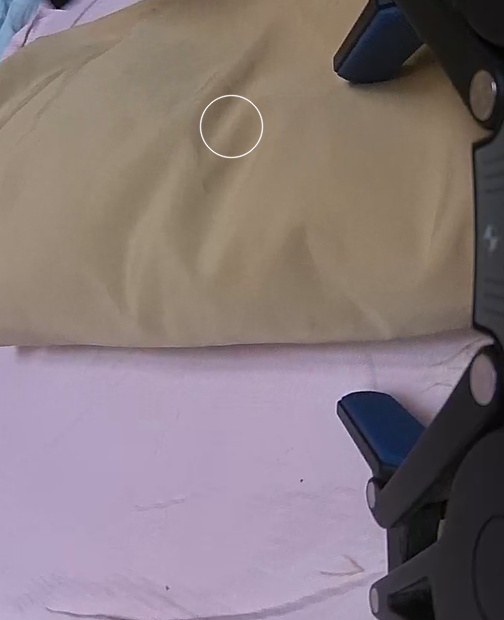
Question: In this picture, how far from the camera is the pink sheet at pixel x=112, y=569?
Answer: 19.3 cm.

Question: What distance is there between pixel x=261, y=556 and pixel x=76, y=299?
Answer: 12.2 cm.

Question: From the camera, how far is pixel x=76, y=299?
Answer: 18.3 cm.

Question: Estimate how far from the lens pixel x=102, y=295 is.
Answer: 17.7 cm.

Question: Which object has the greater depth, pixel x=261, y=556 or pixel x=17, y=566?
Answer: Pixel x=17, y=566.

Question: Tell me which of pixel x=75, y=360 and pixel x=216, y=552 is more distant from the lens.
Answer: Pixel x=75, y=360.

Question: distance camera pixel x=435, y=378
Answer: 15.8 cm.

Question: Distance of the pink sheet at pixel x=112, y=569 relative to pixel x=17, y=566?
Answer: 7.3 cm.

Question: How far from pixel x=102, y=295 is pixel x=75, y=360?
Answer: 7.8 cm.

